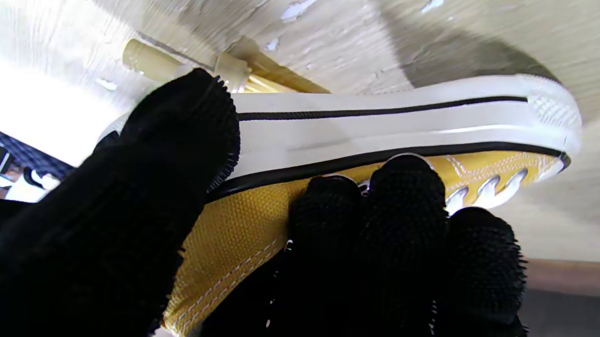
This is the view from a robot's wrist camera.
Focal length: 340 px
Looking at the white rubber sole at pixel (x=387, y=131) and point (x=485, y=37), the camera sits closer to the white rubber sole at pixel (x=387, y=131).
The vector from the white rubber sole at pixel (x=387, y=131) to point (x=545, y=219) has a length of 25.2 centimetres.
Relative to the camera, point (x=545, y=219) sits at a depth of 30.9 centimetres.
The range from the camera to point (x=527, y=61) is 18.0 centimetres.
